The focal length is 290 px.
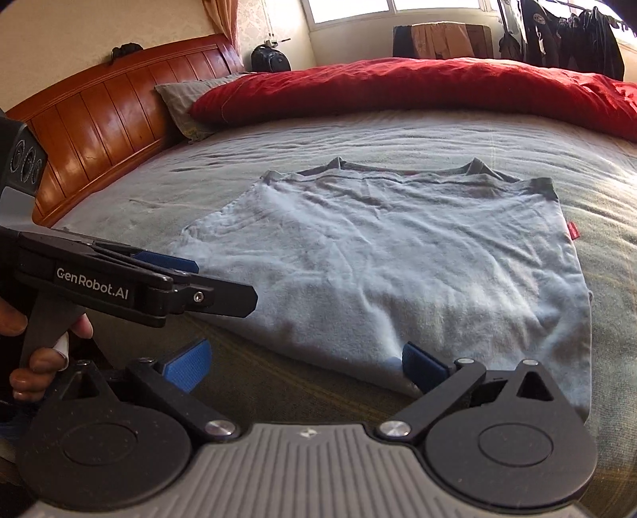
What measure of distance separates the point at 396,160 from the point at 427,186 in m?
0.110

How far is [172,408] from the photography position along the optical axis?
62 mm

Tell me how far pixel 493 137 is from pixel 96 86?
145.1 cm

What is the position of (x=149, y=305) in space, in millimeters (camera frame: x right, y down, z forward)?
(-65, 13, 108)

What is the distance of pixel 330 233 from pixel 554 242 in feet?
0.629

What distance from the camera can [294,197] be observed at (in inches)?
13.79

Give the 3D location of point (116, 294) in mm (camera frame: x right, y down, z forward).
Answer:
(-78, 8, 101)

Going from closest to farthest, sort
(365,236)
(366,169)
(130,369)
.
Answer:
1. (130,369)
2. (365,236)
3. (366,169)

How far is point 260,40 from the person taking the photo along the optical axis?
1.690m

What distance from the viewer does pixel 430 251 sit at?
208 mm

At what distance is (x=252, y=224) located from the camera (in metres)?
0.307

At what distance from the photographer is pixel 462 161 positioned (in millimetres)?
333

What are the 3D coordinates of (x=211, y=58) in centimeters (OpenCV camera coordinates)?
(-55.9, -123.7, 131.0)

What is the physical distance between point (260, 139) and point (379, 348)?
0.709 meters

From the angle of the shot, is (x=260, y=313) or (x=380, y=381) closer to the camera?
(x=380, y=381)

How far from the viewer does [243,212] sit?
13.37 inches

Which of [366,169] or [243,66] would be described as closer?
[366,169]

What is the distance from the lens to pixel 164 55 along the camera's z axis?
1.079m

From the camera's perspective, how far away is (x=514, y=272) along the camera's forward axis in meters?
0.169

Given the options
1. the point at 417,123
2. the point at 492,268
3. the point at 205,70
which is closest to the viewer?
the point at 492,268

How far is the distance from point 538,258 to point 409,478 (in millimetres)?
202

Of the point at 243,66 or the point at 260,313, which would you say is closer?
the point at 260,313

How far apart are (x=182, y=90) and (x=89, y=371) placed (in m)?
1.483
